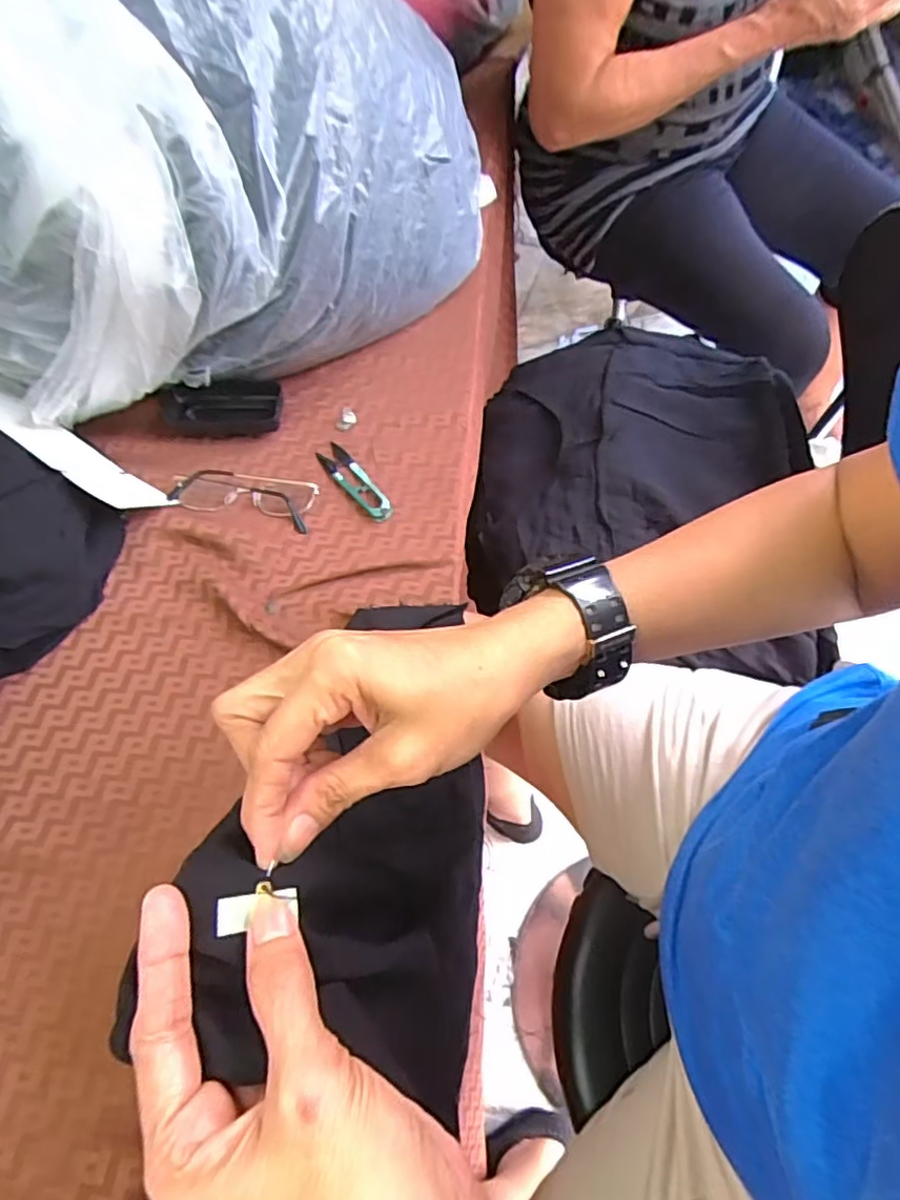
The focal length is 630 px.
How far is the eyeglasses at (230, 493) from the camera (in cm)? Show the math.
Endpoints: (180, 481), (310, 510)
Physical size ~ 11.3 cm
Size in pixels = sqrt((310 - 180)**2 + (510 - 481)**2) = 133 px
Distance = focal length * physical size / size in pixels = 630 * 11.3 / 133 = 53.5 cm
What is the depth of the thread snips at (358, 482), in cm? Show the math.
Endpoints: (319, 453), (383, 522)
Physical size ~ 8.1 cm
Size in pixels = sqrt((383 - 319)**2 + (522 - 453)**2) = 94 px
Distance = focal length * physical size / size in pixels = 630 * 8.1 / 94 = 54.3 cm
